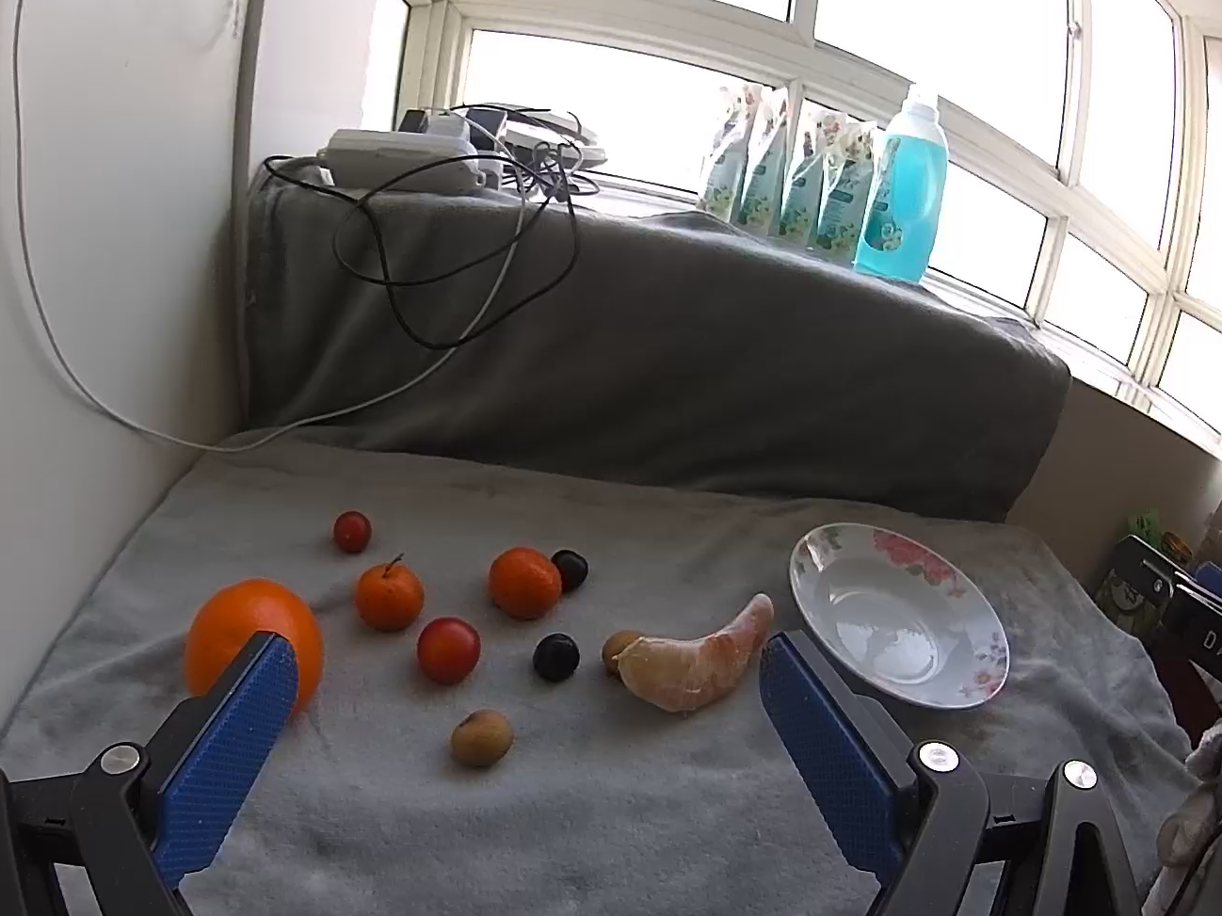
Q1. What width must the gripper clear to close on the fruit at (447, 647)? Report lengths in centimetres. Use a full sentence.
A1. The true width of the fruit at (447, 647) is 3.2 cm.

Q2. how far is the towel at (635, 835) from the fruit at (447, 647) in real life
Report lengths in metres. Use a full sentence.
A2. The distance of the fruit at (447, 647) from the towel at (635, 835) is about 0.127 m.

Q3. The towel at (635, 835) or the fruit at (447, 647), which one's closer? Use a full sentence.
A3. When the fruit at (447, 647) and the towel at (635, 835) are compared by distance to the camera, the closer is the towel.

